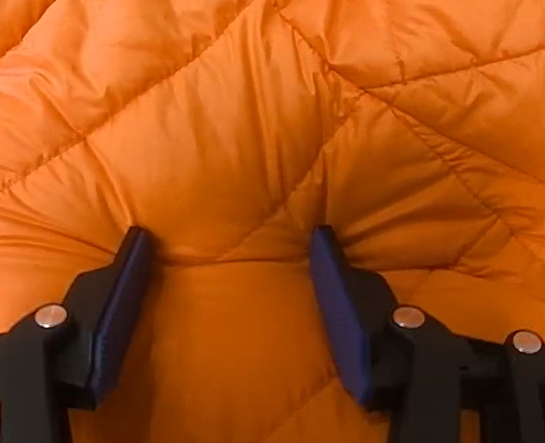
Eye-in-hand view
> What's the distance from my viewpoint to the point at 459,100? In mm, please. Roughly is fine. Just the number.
113
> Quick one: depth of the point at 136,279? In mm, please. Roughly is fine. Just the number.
111
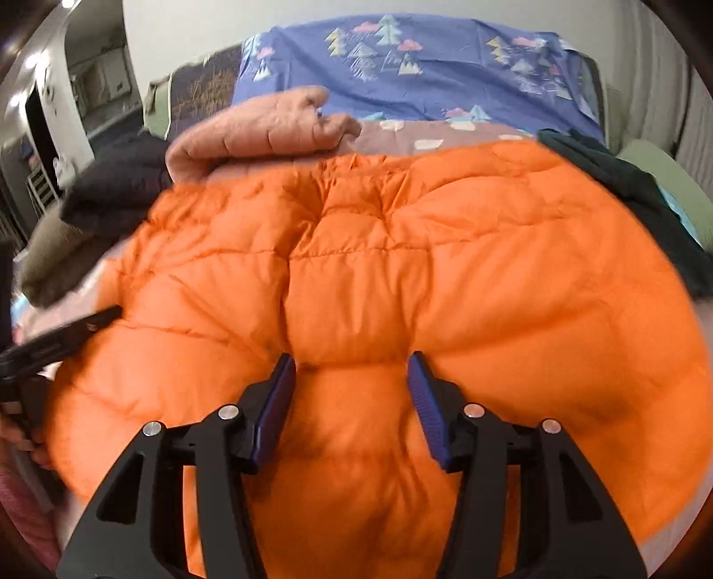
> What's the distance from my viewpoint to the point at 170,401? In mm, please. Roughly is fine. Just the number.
91
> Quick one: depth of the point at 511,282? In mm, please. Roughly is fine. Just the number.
101
